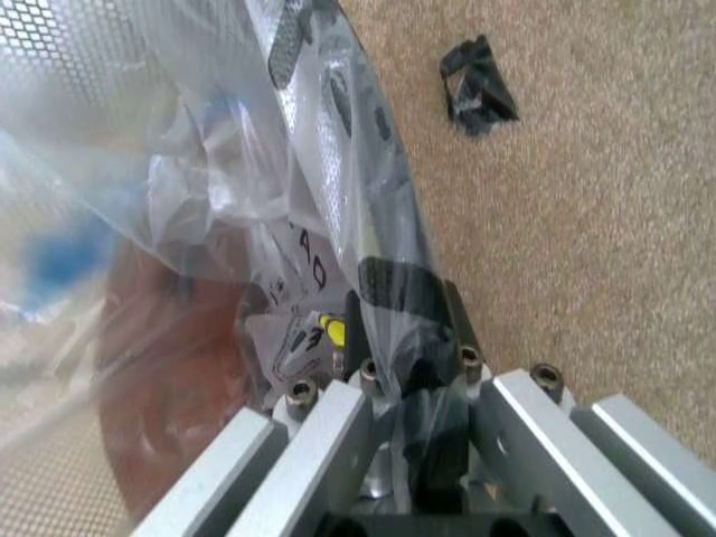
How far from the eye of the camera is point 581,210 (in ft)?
0.910

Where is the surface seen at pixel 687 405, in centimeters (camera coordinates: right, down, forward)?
(22.4, 6.8, 24.3)

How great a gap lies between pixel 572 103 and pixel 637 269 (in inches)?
4.14

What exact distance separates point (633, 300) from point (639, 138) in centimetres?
8.9

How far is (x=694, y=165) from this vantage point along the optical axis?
25.2cm

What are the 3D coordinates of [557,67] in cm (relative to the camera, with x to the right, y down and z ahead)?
(16.1, -12.1, 28.8)

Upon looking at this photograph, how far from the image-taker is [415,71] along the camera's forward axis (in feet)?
1.090

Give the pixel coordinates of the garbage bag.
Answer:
(224, 212)

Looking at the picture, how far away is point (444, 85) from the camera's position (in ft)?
1.053

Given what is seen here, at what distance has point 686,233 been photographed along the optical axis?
0.252m

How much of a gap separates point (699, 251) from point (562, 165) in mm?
98

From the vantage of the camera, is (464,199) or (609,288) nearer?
(609,288)

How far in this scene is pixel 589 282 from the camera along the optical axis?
0.272 meters

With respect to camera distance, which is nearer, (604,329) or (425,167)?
(604,329)

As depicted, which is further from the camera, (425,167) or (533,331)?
(425,167)

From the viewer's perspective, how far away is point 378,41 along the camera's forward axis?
34.7cm

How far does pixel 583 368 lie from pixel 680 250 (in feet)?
0.292

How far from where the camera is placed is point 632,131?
0.875 feet
